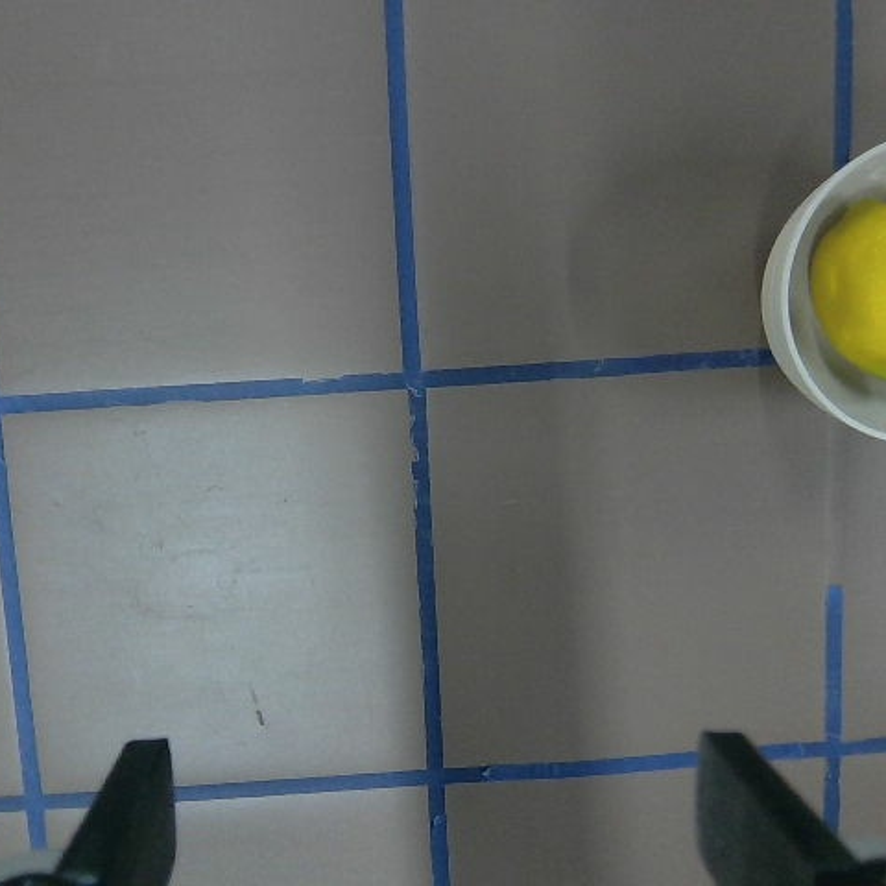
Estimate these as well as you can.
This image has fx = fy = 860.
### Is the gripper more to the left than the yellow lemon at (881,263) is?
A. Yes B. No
A

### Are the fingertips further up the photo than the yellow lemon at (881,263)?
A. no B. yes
A

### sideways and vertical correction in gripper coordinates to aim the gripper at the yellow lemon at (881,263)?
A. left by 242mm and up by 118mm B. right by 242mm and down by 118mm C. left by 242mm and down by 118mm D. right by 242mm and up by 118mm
D

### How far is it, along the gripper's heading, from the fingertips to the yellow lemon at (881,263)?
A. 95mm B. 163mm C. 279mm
C

